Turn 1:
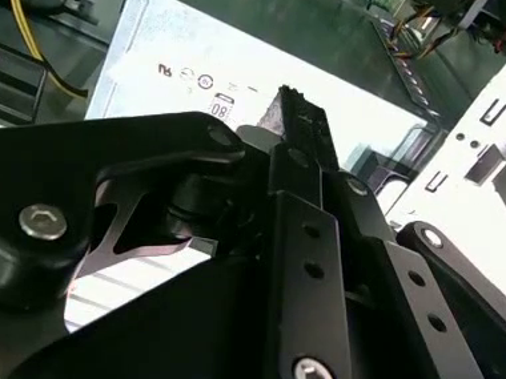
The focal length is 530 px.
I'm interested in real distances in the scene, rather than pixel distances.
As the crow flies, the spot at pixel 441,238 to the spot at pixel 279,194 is 4.4 cm.
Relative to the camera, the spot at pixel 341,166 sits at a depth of 23.8 cm.
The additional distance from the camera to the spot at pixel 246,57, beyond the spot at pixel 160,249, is 8.9 cm.
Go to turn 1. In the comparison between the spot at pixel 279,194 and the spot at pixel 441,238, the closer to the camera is the spot at pixel 279,194.
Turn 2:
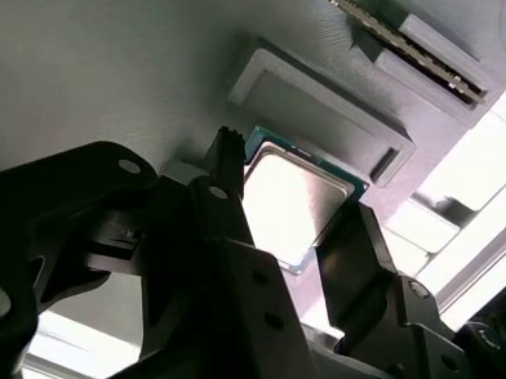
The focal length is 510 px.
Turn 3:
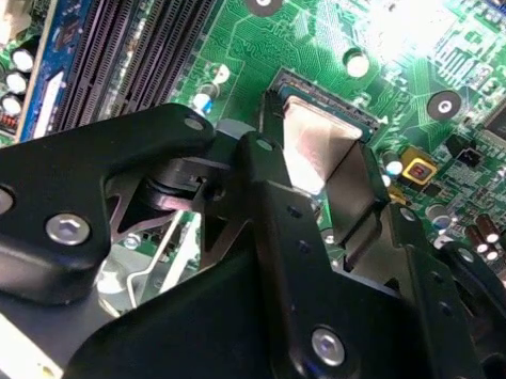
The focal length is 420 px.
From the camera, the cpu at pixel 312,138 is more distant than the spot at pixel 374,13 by 2.4 cm.
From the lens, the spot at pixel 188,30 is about 13.4 cm away.
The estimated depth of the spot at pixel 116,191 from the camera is 9.6 cm.
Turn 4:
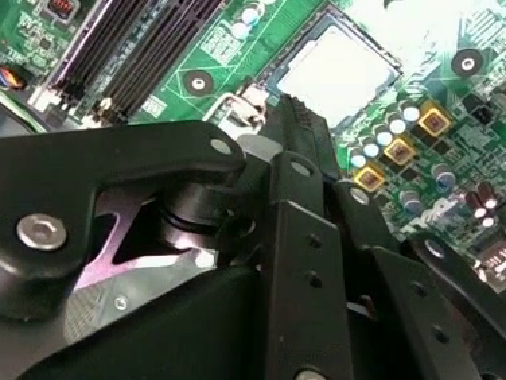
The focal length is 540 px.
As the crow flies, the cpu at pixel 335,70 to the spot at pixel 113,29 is 8.5 cm.
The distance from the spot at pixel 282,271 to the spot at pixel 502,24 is 16.1 cm.
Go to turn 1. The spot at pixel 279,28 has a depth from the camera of 22.8 cm.
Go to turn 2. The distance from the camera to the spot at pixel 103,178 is 10.5 cm.
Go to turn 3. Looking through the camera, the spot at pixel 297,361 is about 6.2 cm away.
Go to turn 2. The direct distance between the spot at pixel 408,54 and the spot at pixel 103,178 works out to 8.1 cm.
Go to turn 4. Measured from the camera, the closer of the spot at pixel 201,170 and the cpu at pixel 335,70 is the spot at pixel 201,170.
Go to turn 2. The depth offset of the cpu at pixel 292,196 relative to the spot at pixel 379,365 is 5.2 cm.
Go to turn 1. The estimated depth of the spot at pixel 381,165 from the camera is 22.9 cm.
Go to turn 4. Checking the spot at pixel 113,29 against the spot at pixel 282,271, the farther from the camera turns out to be the spot at pixel 113,29.
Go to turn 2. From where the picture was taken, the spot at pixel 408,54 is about 13.2 cm away.
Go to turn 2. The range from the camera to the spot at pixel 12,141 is 16.8 cm.
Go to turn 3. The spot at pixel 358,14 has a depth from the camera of 13.1 cm.
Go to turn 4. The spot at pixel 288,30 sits 20.0 cm from the camera.
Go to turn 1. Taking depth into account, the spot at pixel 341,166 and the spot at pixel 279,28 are 6.8 cm apart.
